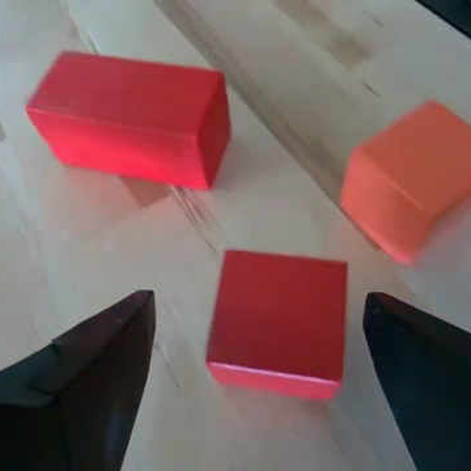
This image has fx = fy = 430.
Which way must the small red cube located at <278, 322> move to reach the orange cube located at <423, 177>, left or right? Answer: Right.
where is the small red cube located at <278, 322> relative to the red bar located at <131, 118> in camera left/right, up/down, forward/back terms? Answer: 1.6 inches right; 2.2 inches down; 1.3 inches back.
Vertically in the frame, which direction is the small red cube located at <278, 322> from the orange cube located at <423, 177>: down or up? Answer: Down.
